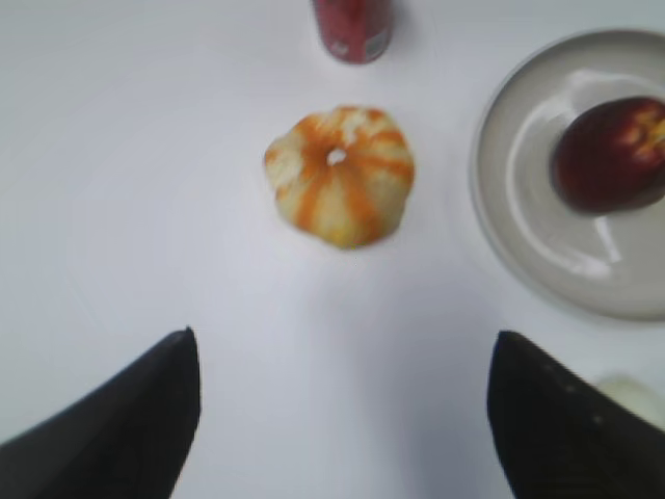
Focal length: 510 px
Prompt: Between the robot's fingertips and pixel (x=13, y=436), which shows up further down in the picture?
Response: pixel (x=13, y=436)

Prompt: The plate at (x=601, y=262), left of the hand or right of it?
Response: right

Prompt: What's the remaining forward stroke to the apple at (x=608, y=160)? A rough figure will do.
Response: 20 cm

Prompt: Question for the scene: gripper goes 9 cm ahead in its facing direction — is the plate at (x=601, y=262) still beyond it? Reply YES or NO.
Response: YES

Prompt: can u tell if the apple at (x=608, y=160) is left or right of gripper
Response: right

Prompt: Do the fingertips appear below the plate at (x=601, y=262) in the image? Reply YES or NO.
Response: YES

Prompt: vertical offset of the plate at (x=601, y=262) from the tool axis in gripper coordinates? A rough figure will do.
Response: 7 cm down

